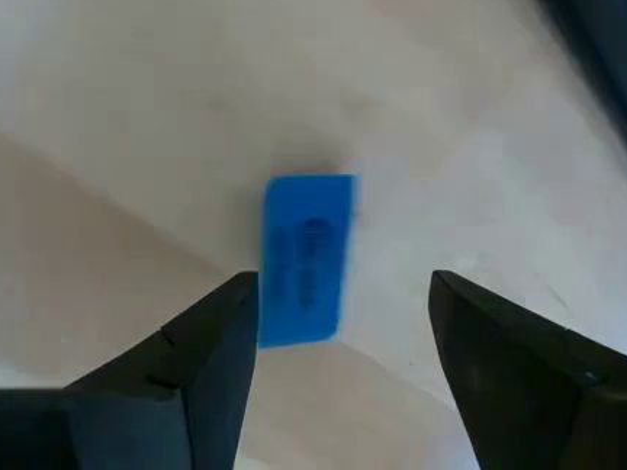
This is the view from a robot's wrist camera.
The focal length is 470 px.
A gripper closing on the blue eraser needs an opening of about 2.1 centimetres.
